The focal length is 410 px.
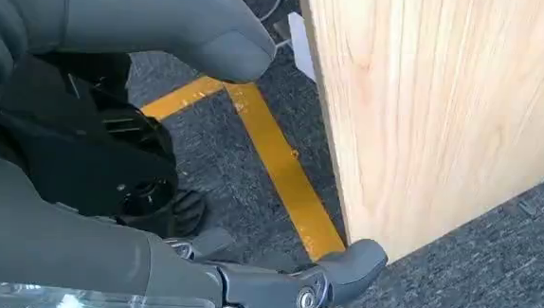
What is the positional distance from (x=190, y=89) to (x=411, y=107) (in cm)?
70.8

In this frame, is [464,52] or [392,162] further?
[392,162]

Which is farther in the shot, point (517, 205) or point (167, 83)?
point (167, 83)

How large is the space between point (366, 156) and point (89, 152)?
22.1cm

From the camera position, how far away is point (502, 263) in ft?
2.09

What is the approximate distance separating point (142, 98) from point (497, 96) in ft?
2.57

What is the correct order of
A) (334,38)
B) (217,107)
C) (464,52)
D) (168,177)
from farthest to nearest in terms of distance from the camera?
1. (217,107)
2. (168,177)
3. (464,52)
4. (334,38)

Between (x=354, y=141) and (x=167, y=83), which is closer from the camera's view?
(x=354, y=141)

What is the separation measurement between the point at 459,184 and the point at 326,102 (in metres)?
0.32

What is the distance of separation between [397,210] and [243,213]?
346 millimetres

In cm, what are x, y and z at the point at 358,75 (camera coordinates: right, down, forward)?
(5.7, -5.1, 26.6)

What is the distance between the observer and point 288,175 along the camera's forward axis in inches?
31.37

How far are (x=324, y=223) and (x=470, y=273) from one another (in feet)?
0.81

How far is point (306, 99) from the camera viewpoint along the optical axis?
35.01 inches

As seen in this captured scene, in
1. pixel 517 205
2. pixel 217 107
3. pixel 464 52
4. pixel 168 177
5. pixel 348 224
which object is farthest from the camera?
pixel 217 107

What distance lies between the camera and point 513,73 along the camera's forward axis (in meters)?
0.35

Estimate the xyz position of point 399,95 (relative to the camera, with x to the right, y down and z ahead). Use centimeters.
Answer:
(9.5, -4.4, 30.3)

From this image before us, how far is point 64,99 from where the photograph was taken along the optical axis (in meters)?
0.30

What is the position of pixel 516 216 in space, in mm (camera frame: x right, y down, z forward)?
(404, 103, 669)

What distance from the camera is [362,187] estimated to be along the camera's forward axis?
399 millimetres

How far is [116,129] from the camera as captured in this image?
0.33m

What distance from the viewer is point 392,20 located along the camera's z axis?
24.0cm

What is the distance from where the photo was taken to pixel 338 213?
0.74 m
